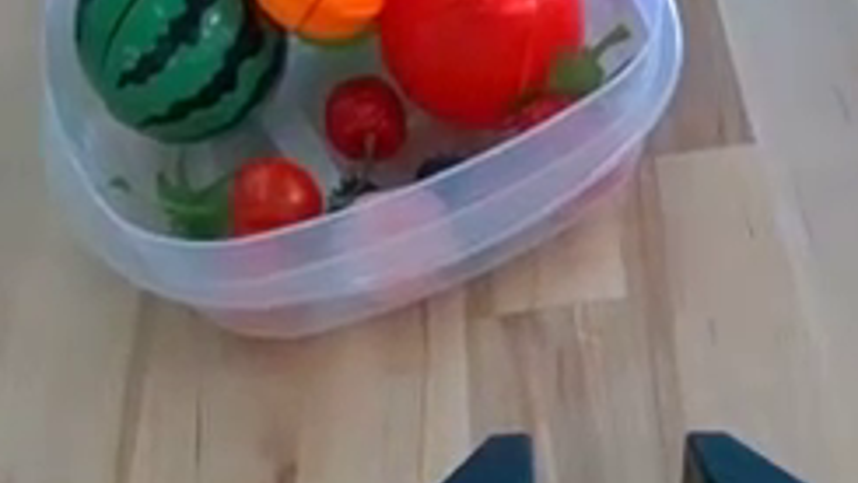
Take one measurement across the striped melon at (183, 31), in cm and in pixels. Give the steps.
Actual span: about 4.7 cm
Edge pixels: (90, 74), (250, 2)
Apparent span = sqrt((250 - 90)^2 + (74 - 2)^2) = 175 px
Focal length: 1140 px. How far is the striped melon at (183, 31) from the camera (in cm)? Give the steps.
Depth = focal length * actual span / apparent span = 1140 * 4.7 / 175 = 30.6 cm
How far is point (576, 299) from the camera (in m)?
0.297
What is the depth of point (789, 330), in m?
0.282
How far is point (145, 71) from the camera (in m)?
0.301
